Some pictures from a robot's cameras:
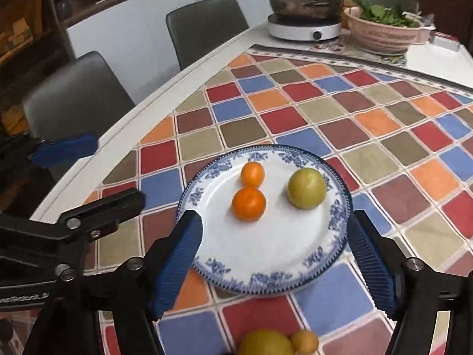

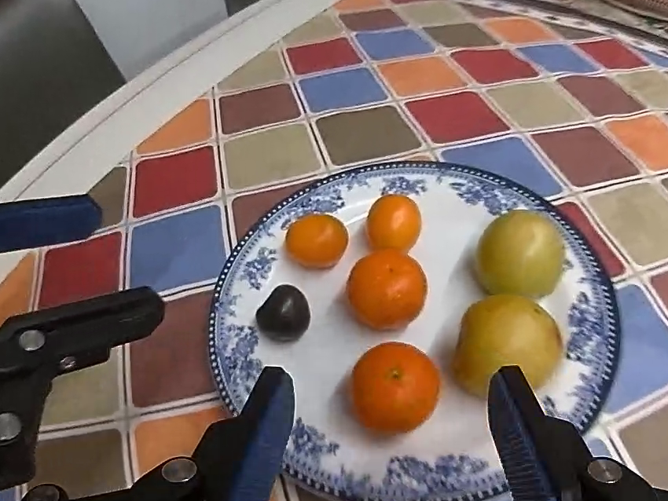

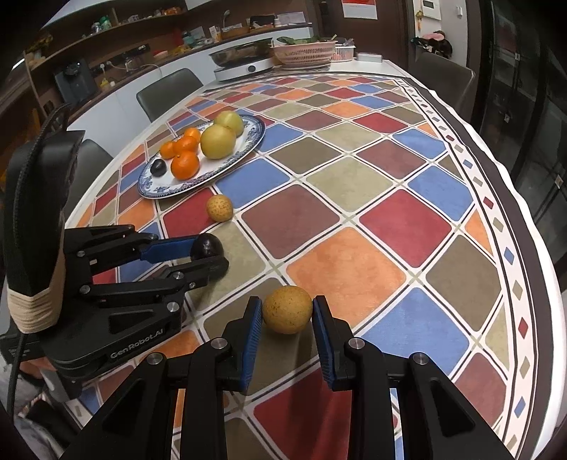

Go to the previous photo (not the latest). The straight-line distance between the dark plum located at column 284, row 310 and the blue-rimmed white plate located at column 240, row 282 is 4.2 centimeters.
